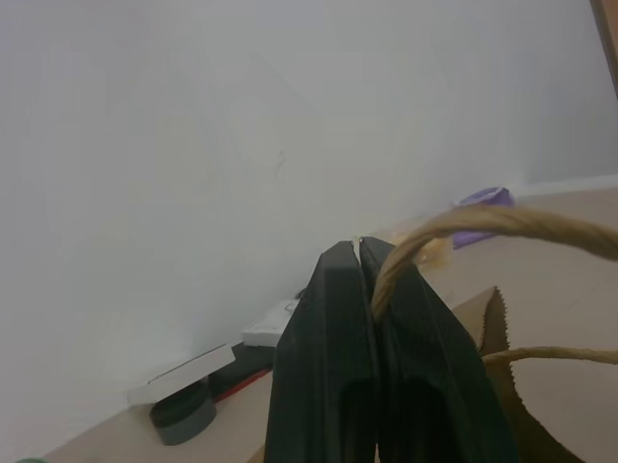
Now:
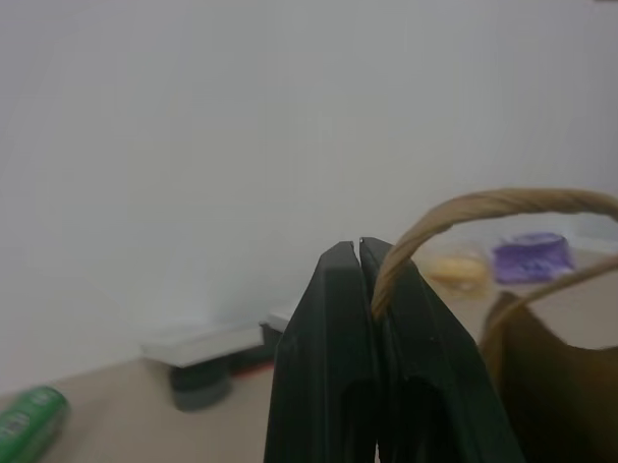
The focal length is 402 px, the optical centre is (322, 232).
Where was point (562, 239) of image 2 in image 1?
[504, 191]
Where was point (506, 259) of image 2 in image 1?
hidden
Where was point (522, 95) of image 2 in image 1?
[437, 66]
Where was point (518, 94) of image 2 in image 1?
[433, 66]
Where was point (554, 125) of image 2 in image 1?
[475, 88]
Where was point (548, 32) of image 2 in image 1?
[446, 3]
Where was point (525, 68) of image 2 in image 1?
[434, 41]
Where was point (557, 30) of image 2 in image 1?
[454, 0]
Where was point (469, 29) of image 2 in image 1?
[371, 17]
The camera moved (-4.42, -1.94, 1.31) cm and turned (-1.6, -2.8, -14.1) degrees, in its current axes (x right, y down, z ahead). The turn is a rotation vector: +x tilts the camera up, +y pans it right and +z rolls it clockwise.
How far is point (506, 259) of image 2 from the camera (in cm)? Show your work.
Match in image 1: hidden, so can't triangulate
Depth by eye ≈ 70.0 cm
